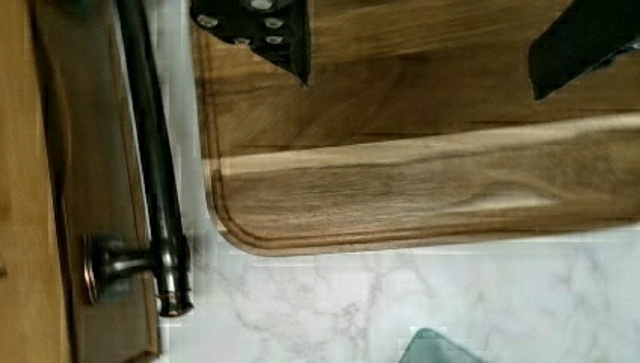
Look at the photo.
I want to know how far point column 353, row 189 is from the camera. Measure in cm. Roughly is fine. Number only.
39
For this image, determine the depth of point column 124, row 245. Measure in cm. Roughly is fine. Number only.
37
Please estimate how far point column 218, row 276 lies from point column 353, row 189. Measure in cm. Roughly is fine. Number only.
14
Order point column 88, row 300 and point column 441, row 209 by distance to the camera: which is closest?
point column 88, row 300
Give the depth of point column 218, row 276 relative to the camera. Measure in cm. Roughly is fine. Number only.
41
